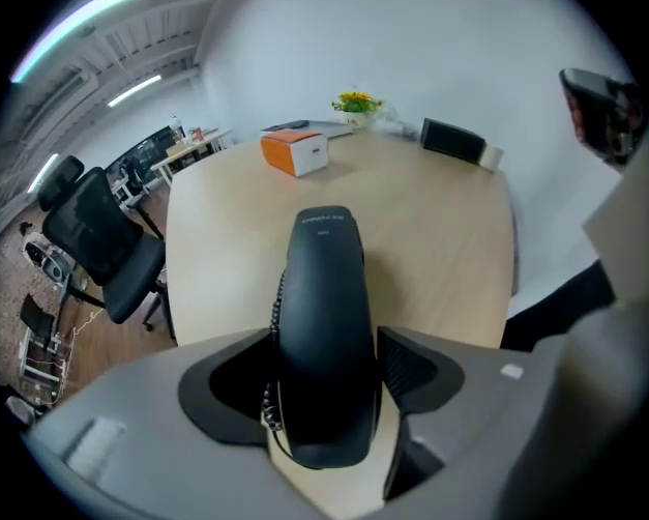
> How far is the handset seen at (324,324) from pixel (415,257) in millimetres?
117 millimeters
> If you measured from the camera, would pixel (331,333) or pixel (218,264) be closer?
pixel (331,333)
> Ranking pixel (383,323) and the table seen at (431,231) by distance from the camera, which comes out farther?
the table seen at (431,231)
